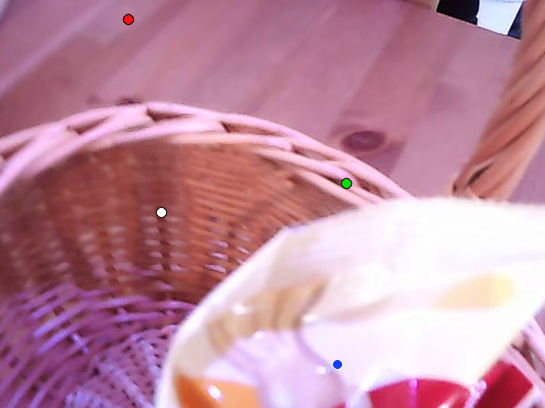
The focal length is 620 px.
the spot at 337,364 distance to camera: 8.1 cm
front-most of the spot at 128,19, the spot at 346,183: the spot at 346,183
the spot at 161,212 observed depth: 23.6 cm
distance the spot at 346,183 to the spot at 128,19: 29.1 cm
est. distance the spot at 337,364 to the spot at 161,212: 16.4 cm
